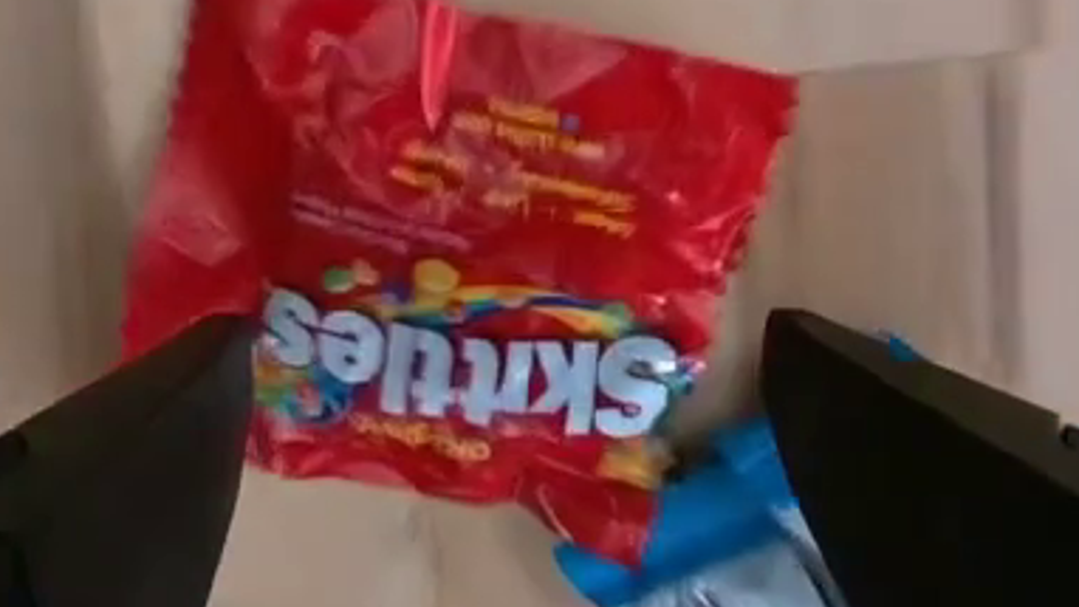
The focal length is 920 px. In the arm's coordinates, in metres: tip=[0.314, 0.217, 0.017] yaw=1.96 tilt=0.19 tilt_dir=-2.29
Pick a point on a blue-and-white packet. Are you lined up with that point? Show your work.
Blue-and-white packet: pixel (730, 529)
Going straight down, the gripper lands at: (520, 315)
Offset right in the picture ≈ 0.030 m
Offset up in the picture ≈ -0.031 m
Picture right, in the arm's axes = (cos(yaw), sin(yaw)) = (cos(1.96), sin(1.96)) = (-0.379, 0.925)
Picture up, in the arm's axes = (-sin(yaw), cos(yaw)) = (-0.925, -0.379)
Move = offset right × picture right + offset up × picture up = 0.030 × (-0.379, 0.925) + (-0.031) × (-0.925, -0.379) = (0.017, 0.039) m
Target = tip + move = (0.314, 0.217) + (0.017, 0.039) = (0.331, 0.256) m
Length of the move = √(0.017² + 0.039²) = 0.043 m
Lined up (within 0.02 m)? 0.043 ≥ 0.02, so no
